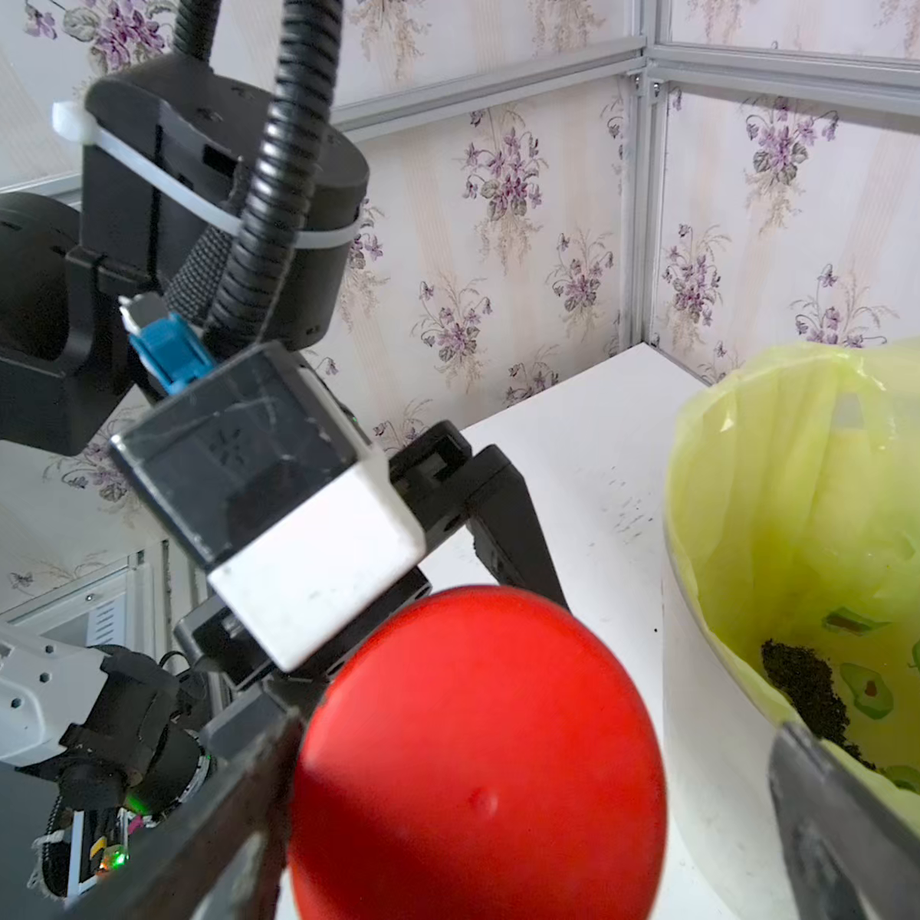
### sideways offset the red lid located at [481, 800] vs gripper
left: 0.8 cm

